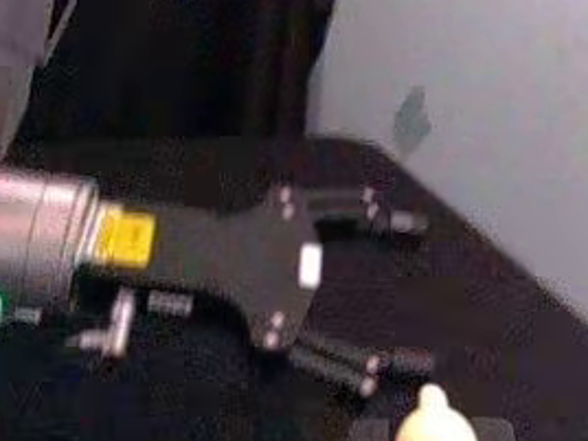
Q: What depth would a depth sensor at the camera report for point x=213, y=202?
A: 72.3 cm.
Q: Which object lies further away from the lens, point x=455, y=349 or point x=47, y=181?
A: Point x=455, y=349.
Q: Estimate the real-world distance between point x=233, y=159 and point x=213, y=202.
A: 9.1 cm.
